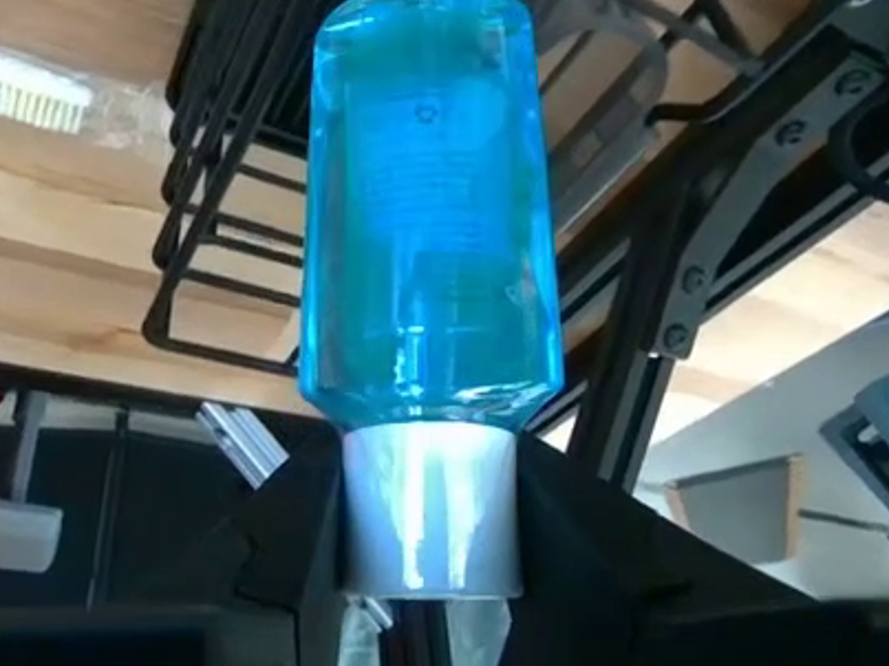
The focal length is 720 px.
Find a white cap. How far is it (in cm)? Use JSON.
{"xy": [429, 470], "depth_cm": 8.3}
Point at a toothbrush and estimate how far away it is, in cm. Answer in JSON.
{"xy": [27, 95], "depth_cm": 21.6}
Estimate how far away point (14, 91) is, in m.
0.214
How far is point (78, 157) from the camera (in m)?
0.247
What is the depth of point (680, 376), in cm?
40.1
